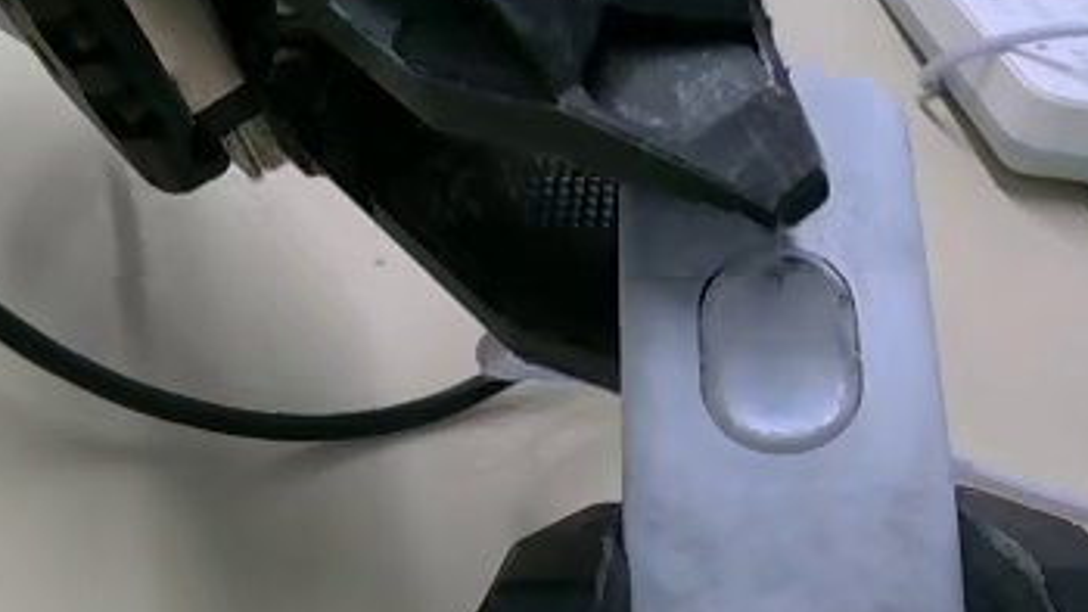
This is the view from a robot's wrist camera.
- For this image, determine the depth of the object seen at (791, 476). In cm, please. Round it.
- ~9 centimeters
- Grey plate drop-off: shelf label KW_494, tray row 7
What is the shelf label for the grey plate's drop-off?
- The shelf label is KW_494.
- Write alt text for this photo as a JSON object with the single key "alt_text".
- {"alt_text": "A dark, pointed robot part close to an oval shape on a flat grey piece, above a pale table"}
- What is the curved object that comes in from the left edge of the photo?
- It is a black cable.
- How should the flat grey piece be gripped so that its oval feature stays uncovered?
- Hold it by its long side edges.
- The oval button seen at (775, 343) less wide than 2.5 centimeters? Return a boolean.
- true
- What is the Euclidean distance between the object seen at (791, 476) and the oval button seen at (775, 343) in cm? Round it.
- ~1 centimeter
